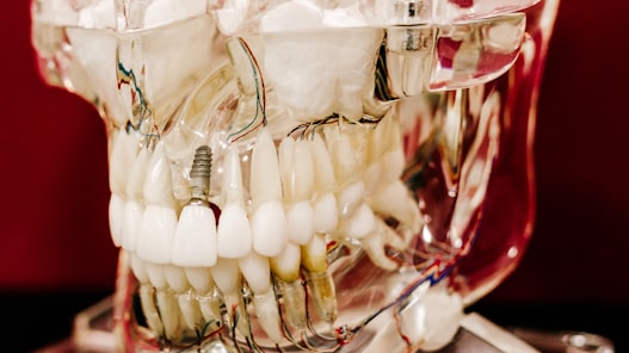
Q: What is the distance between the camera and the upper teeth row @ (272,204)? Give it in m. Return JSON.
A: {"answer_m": 0.361}
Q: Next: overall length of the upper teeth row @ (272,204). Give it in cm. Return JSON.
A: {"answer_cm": 6.0}
